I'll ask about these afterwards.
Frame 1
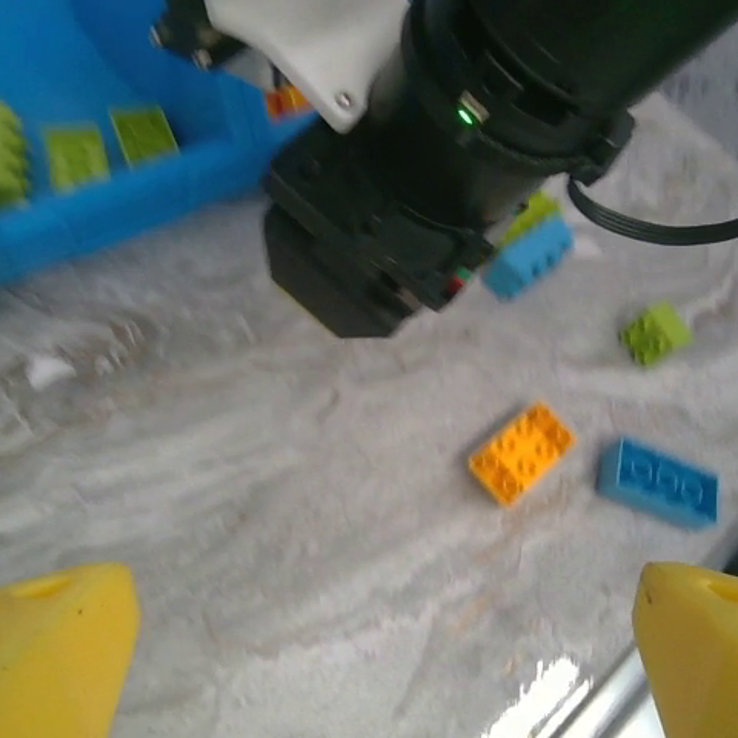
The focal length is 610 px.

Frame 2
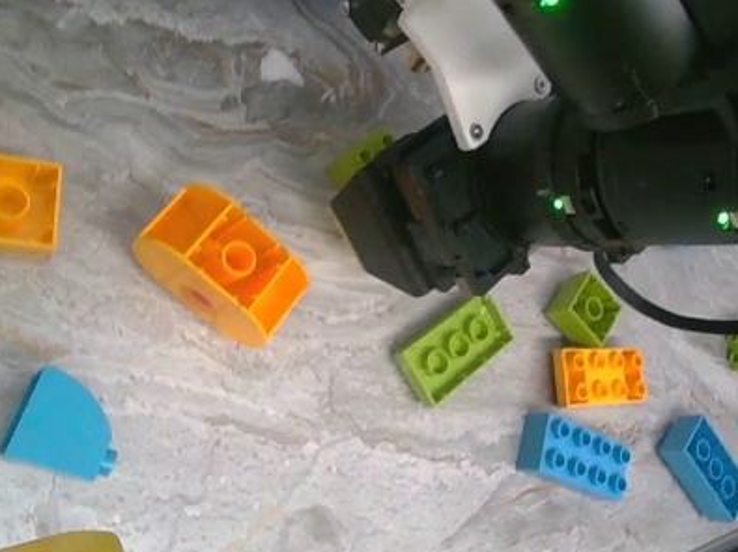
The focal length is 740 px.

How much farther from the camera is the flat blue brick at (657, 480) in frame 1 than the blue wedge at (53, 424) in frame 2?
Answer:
0.100 metres.
